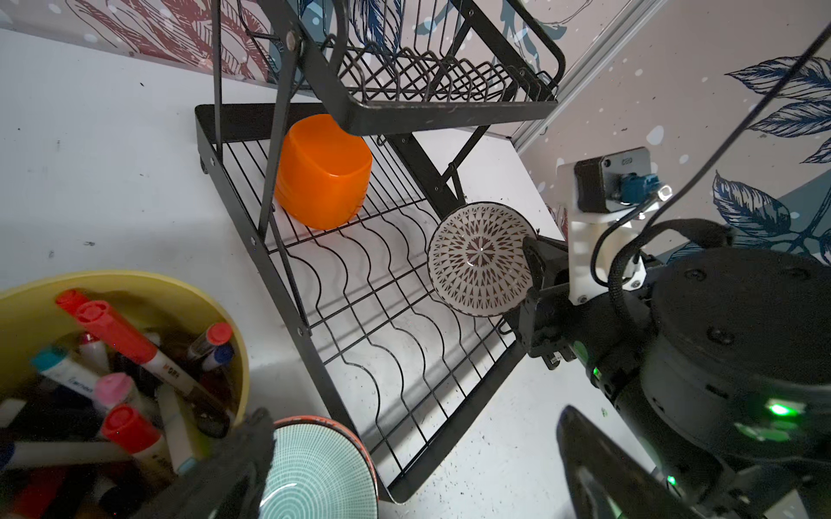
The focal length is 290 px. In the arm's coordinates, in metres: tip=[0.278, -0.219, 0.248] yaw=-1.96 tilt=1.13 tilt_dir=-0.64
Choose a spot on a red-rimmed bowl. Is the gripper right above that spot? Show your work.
Red-rimmed bowl: pixel (323, 422)
Where the gripper would land: (304, 449)
Offset right in the image ≈ 0.007 m
Offset up in the image ≈ 0.016 m
Image right, in the arm's axes = (cos(yaw), sin(yaw)) = (cos(-1.96), sin(-1.96)) = (-0.379, -0.925)
Image up, in the arm's axes = (-sin(yaw), cos(yaw)) = (0.925, -0.379)
Move = offset right × image right + offset up × image up = 0.007 × (-0.379, -0.925) + 0.016 × (0.925, -0.379) = (0.012, -0.013) m
Target = tip + move = (0.278, -0.219) + (0.012, -0.013) = (0.290, -0.232) m
Length of the move = √(0.012² + (-0.013)²) = 0.018 m
Lined up (within 0.02 m)? 0.018 < 0.02, so yes
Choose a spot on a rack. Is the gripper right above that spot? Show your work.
Rack: pixel (449, 118)
Where the gripper would land: (304, 449)
Offset right in the image ≈ 0.022 m
Offset up in the image ≈ 0.159 m
Image right, in the arm's axes = (cos(yaw), sin(yaw)) = (cos(-1.96), sin(-1.96)) = (-0.379, -0.925)
Image up, in the arm's axes = (-sin(yaw), cos(yaw)) = (0.925, -0.379)
Move = offset right × image right + offset up × image up = 0.022 × (-0.379, -0.925) + 0.159 × (0.925, -0.379) = (0.139, -0.081) m
Target = tip + move = (0.278, -0.219) + (0.139, -0.081) = (0.417, -0.300) m
Length of the move = √(0.139² + (-0.081)²) = 0.161 m
Lined up (within 0.02 m)? 0.161 ≥ 0.02, so no
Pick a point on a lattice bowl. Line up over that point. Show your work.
Lattice bowl: pixel (478, 258)
Where the gripper would land: (304, 449)
Offset right in the image ≈ 0.144 m
Offset up in the image ≈ 0.168 m
Image right, in the arm's axes = (cos(yaw), sin(yaw)) = (cos(-1.96), sin(-1.96)) = (-0.379, -0.925)
Image up, in the arm's axes = (-sin(yaw), cos(yaw)) = (0.925, -0.379)
Move = offset right × image right + offset up × image up = 0.144 × (-0.379, -0.925) + 0.168 × (0.925, -0.379) = (0.101, -0.197) m
Target = tip + move = (0.278, -0.219) + (0.101, -0.197) = (0.379, -0.416) m
Length of the move = √(0.101² + (-0.197)²) = 0.221 m
Lined up already (within 0.02 m)? 0.221 ≥ 0.02, so no
